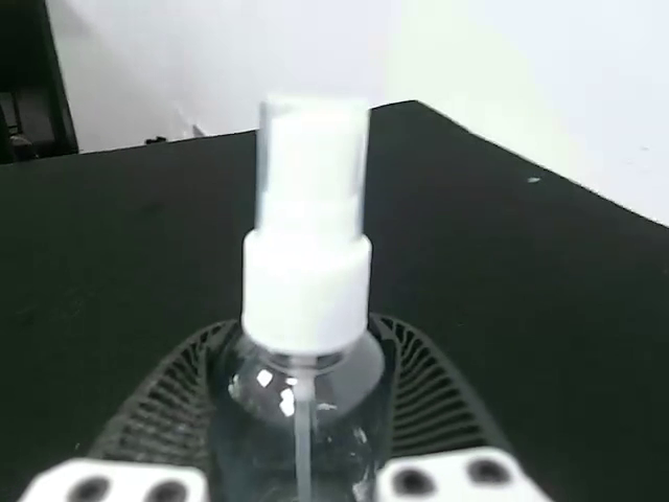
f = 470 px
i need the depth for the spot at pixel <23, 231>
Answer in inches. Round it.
10 in
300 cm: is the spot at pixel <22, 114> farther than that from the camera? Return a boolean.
false
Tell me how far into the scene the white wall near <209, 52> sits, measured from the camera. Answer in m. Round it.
0.89 m
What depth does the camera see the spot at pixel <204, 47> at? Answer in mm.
905 mm
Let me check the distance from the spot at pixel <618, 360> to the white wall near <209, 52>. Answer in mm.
872 mm
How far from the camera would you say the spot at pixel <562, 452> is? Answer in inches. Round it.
7 in
